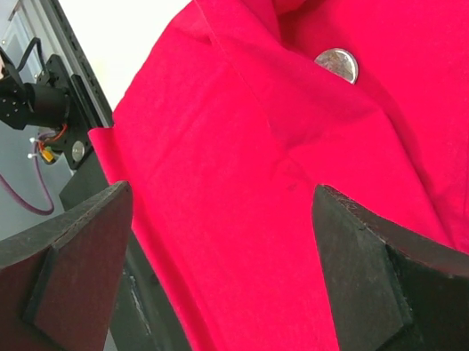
- To move the red cloth at <460, 141> toward the middle of the image, do I slide it right or left?
= left
- After mirroring the image left-to-right, is the red cloth at <460, 141> on the right or left side?
= left
